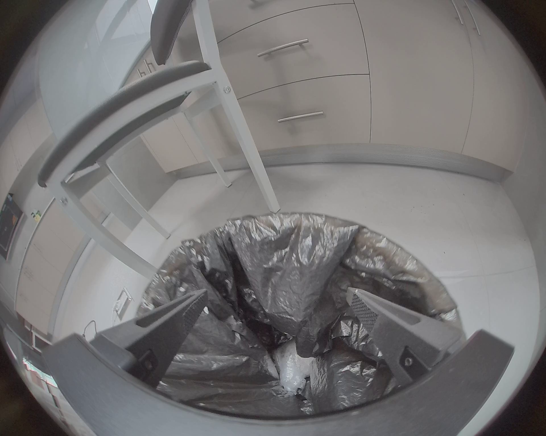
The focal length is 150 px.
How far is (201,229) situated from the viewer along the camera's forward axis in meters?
0.53

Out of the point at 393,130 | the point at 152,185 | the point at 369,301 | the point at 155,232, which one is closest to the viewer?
the point at 369,301

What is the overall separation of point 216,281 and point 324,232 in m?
0.09

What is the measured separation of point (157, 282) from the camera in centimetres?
9.7

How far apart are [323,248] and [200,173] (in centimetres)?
101.4

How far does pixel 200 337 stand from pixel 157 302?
0.05 meters

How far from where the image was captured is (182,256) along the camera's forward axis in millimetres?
107

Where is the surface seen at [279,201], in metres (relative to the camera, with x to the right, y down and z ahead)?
(0.022, -0.057, 0.506)

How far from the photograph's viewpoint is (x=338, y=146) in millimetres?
508

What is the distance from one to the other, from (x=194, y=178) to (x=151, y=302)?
989 mm

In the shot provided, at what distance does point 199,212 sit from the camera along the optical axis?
24.03 inches

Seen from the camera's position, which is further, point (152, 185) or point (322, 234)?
point (152, 185)

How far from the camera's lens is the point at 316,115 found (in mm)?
411

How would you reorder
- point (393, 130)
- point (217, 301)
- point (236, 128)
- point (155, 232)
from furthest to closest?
point (155, 232), point (393, 130), point (236, 128), point (217, 301)

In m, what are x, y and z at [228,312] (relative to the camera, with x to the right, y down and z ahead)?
(-0.040, 0.086, 0.117)

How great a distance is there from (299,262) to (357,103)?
506mm

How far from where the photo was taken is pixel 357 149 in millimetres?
487

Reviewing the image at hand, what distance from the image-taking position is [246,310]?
12.9 centimetres

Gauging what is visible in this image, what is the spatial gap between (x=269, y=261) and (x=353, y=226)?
0.194ft

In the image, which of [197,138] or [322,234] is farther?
[197,138]

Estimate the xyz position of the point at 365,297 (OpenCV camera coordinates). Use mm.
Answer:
(55, 48, 72)

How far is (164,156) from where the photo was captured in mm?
779

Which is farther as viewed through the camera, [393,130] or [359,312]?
[393,130]
